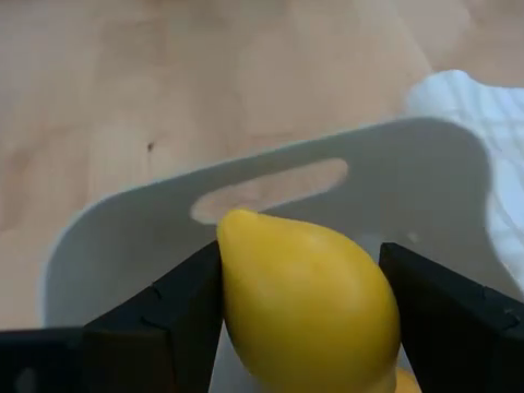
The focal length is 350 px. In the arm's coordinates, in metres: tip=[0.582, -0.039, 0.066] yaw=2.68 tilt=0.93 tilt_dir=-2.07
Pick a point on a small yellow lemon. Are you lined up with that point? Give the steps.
Small yellow lemon: at (307, 306)
Going straight down, the gripper lands at: (310, 261)
Error right in the picture: about -0.004 m
Error up in the picture: about -0.021 m
Picture right, in the arm's axes = (cos(yaw), sin(yaw)) = (cos(2.68), sin(2.68)) = (-0.895, 0.445)
Picture up, in the arm's axes = (-sin(yaw), cos(yaw)) = (-0.445, -0.895)
Move = error right * picture right + error up * picture up = -0.004 * (-0.895, 0.445) + (-0.021) * (-0.445, -0.895) = (0.013, 0.017) m
Goal = tip + move = (0.582, -0.039) + (0.013, 0.017) = (0.595, -0.022) m
Length of the move = sqrt(0.013^2 + 0.017^2) = 0.021 m
Lined up (within 0.02 m)? 0.021 >= 0.02, so no
